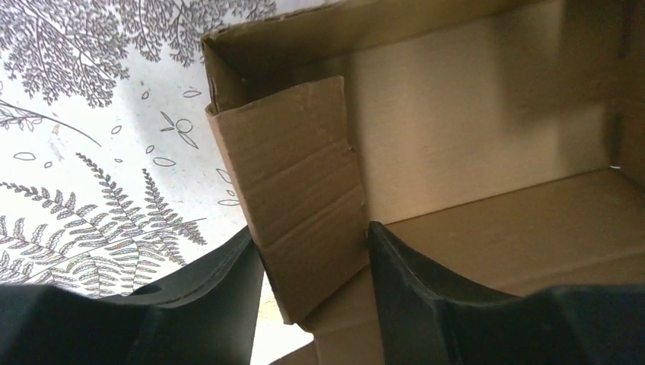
1. Depth of the spot at (275, 326) from the viewer? Round it. Write numbers in words.
Twenty centimetres
2. Depth of the spot at (497, 131) from the viewer? Round it. Write numbers in words.
Sixteen centimetres
3. Depth of the spot at (342, 122) from the viewer? Round it. Write numbers in words.
Thirteen centimetres
4. Depth of the spot at (573, 330) from the viewer? Round it. Write numbers in words.
Three centimetres
5. Depth of the spot at (506, 88) from the viewer? Round it. Write numbers in words.
Fifteen centimetres
